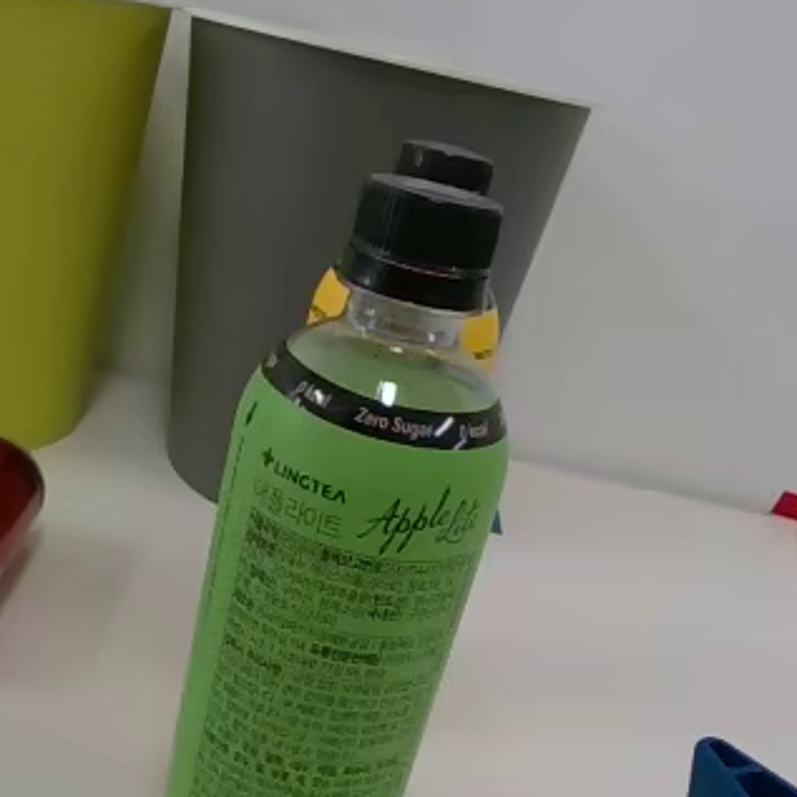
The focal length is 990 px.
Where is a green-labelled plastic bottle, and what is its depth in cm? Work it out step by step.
Pixel: (353, 614)
Edges: (211, 534), (469, 591)
Apparent size = sqrt((469 - 211)**2 + (591 - 534)**2) = 264 px
True size ~ 6.0 cm
Depth = focal length * true size / apparent size = 990 * 6.0 / 264 = 22.5 cm
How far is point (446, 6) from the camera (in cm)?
54.4
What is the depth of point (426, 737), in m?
0.380
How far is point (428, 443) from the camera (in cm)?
19.6
